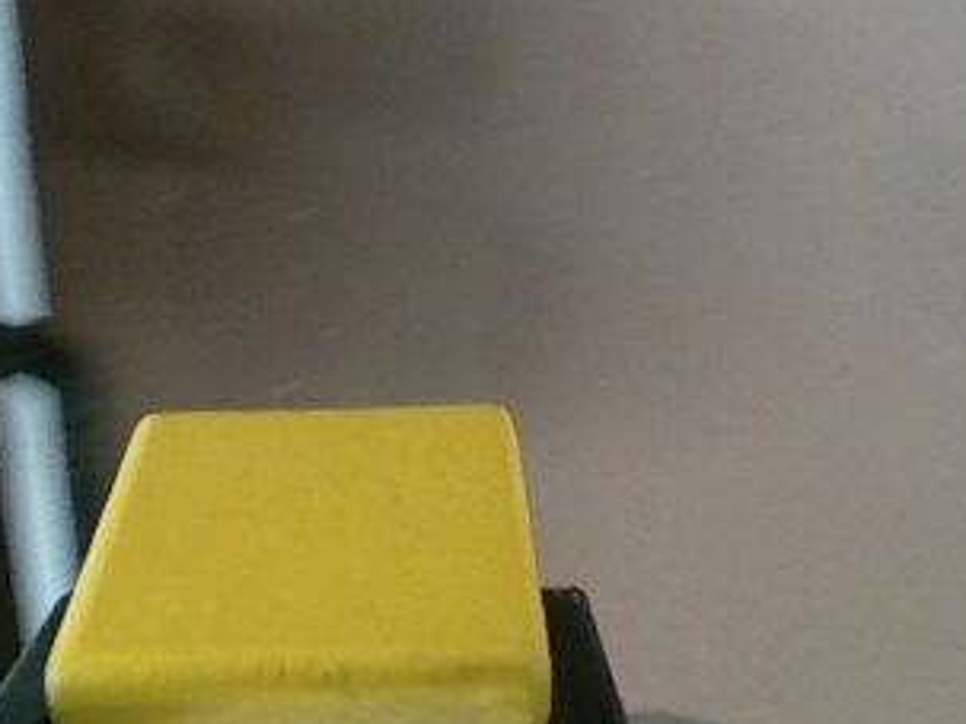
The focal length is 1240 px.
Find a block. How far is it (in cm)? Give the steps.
Location: (301, 668)
Opposite edges: (49, 680), (546, 680)
Span in the image = 546 - 49 = 497 px
Actual span ≈ 4.8 cm
Distance from the camera = focal length × actual span / span in the image = 1240 × 4.8 / 497 = 12.0 cm
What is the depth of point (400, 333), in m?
0.408
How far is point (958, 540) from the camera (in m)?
0.385
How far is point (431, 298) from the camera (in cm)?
39.9
